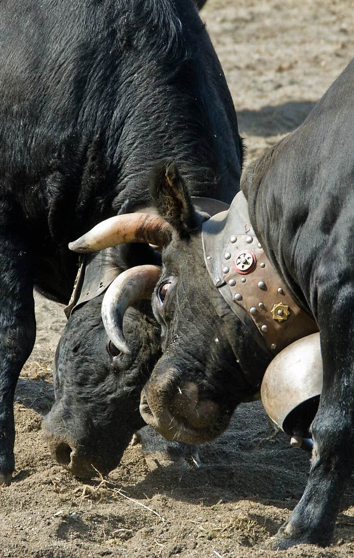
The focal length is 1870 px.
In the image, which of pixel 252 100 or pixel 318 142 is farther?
pixel 252 100

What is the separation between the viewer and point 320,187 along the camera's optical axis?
7150 millimetres

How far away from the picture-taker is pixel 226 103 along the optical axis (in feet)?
31.7

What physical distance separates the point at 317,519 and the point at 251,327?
3.26 feet

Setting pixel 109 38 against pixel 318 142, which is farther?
pixel 109 38

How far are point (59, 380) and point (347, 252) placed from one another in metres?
2.68

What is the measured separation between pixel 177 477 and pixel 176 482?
11 cm

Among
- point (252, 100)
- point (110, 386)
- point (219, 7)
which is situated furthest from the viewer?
point (219, 7)

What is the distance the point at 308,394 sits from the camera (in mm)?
7399

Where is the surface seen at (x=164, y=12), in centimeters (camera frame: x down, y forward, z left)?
(-130, 911, 6)

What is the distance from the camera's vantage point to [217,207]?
28.2 ft

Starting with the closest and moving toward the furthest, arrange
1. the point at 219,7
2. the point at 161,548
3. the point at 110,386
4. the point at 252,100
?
1. the point at 161,548
2. the point at 110,386
3. the point at 252,100
4. the point at 219,7

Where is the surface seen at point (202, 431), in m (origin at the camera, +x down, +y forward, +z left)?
(0.67, 8.19, -0.11)

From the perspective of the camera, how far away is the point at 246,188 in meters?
8.19

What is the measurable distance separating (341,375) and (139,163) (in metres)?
2.21

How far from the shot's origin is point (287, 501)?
8.56m

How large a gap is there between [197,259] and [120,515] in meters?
1.15

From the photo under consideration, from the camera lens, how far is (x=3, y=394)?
9176mm

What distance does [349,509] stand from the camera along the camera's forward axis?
841cm

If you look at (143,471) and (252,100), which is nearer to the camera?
(143,471)

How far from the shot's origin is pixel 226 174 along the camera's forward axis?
9.09 metres

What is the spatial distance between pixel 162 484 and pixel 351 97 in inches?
99.7

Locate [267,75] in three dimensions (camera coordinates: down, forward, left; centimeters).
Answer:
(-261, 2400, -116)
